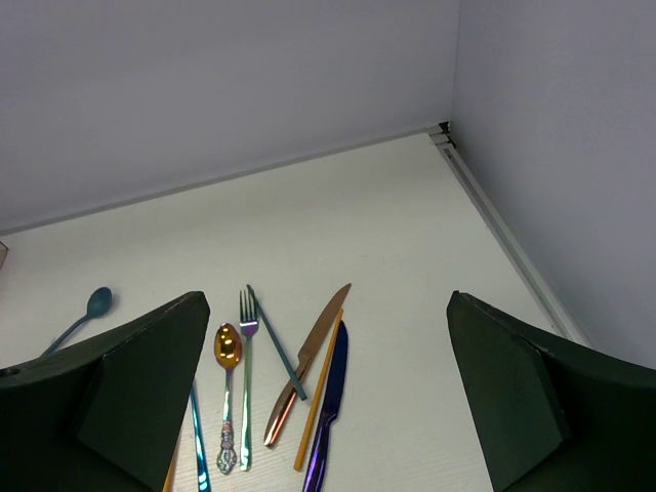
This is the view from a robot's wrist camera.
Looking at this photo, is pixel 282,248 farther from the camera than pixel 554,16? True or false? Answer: true
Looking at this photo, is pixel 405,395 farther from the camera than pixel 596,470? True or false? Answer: true
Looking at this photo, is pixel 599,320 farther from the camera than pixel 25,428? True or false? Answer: true
